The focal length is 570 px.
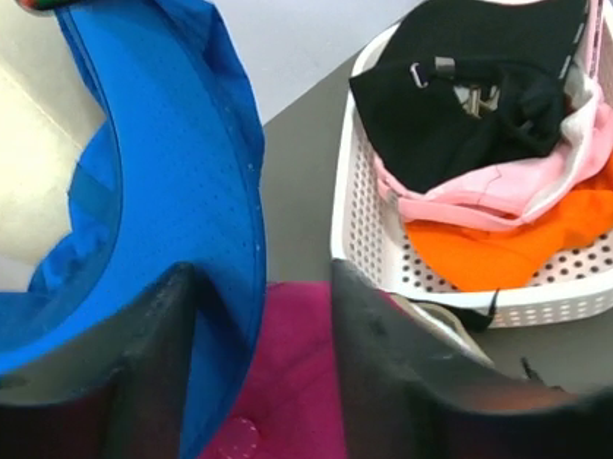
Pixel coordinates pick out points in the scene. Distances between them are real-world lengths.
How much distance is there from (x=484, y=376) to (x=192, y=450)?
0.10 m

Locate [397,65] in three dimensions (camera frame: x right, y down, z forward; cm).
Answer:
(8.3, -15.2, 52.9)

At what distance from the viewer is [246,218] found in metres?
0.14

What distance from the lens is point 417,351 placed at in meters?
0.09

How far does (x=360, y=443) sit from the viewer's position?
101 mm

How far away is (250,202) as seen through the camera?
5.53 inches

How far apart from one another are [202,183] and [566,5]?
0.48 metres

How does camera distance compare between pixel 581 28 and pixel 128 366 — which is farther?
pixel 581 28

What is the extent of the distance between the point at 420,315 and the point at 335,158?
392mm

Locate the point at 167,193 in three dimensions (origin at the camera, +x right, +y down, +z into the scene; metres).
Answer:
(-0.036, -0.009, 0.146)

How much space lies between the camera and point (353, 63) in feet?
2.52

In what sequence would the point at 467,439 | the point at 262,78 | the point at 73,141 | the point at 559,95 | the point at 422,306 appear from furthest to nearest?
1. the point at 262,78
2. the point at 559,95
3. the point at 422,306
4. the point at 73,141
5. the point at 467,439

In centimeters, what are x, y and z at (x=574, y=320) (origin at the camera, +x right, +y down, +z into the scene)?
(20.3, 6.9, 45.6)

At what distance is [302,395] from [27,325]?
10.8cm

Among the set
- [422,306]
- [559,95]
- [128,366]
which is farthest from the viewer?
[559,95]

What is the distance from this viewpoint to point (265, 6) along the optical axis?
68.0 cm

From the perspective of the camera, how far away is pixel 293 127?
2.408 ft

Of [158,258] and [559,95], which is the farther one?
[559,95]

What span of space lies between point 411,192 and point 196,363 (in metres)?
0.39

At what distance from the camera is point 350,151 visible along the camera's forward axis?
53.8cm

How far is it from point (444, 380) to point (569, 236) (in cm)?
43.1

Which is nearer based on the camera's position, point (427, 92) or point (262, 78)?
point (427, 92)

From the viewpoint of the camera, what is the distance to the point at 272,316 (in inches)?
9.89
